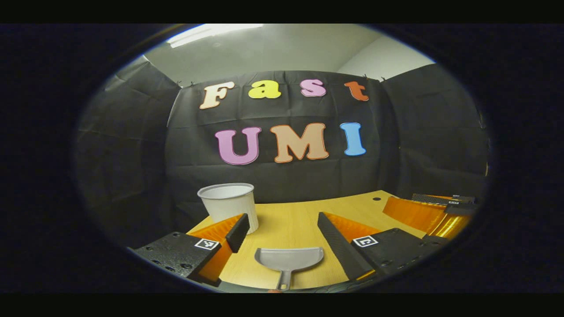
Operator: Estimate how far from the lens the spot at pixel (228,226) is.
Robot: 4.1 inches.
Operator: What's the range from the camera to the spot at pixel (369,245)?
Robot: 2.2 inches.
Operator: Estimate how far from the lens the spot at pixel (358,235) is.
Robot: 3.2 inches.
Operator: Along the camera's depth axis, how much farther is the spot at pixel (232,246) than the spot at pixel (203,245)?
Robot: 1.0 inches.
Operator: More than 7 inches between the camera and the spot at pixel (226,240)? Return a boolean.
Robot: False
